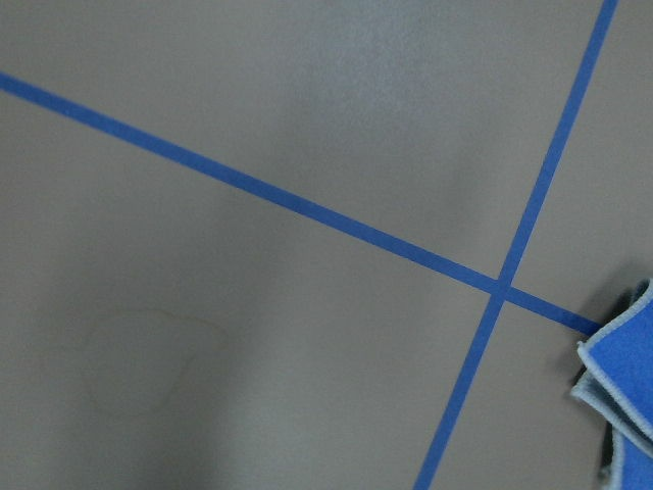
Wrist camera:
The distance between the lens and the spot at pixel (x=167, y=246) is 0.287m.
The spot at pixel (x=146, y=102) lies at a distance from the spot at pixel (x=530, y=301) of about 0.276m.
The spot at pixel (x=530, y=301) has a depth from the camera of 0.314m.
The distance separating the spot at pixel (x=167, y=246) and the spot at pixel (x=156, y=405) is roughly 0.096m.
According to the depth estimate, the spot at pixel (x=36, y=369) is 0.277m from the camera.
